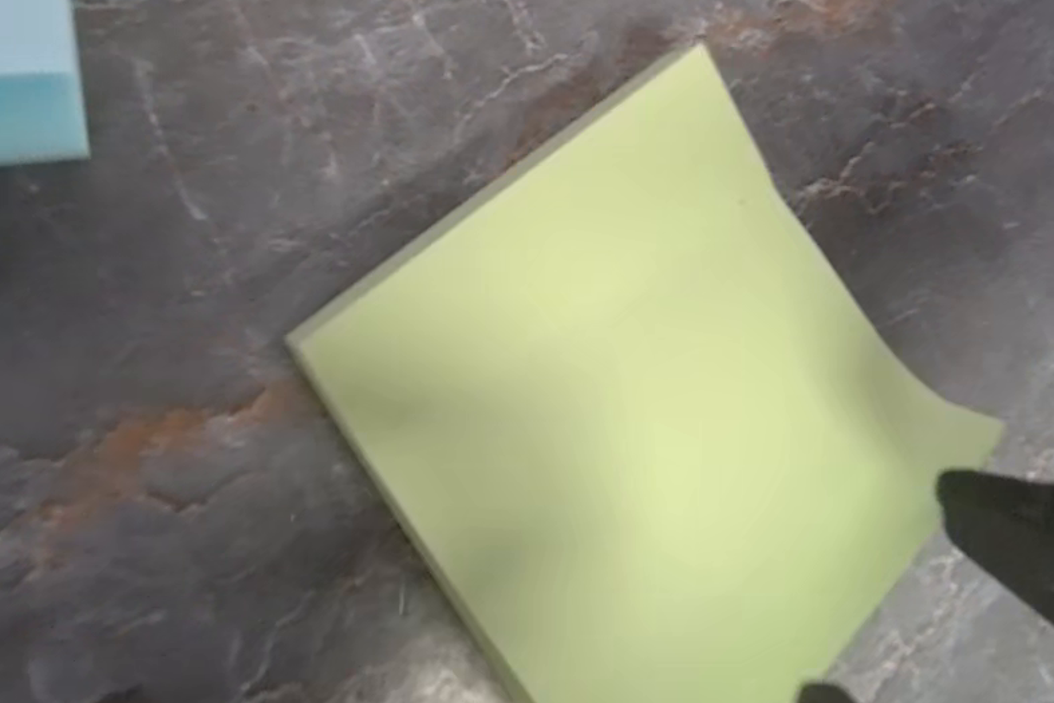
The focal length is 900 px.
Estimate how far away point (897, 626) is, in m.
0.160
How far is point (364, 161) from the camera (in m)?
0.131
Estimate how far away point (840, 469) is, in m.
0.158
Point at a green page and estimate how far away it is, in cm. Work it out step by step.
Position in the image: (651, 443)
Opposite edges: (471, 200), (831, 660)
Size in the image = sqrt((831 - 471)**2 + (660 - 200)**2) = 584 px
True size ~ 9.7 cm
Depth = focal length * true size / size in the image = 900 * 9.7 / 584 = 14.9 cm
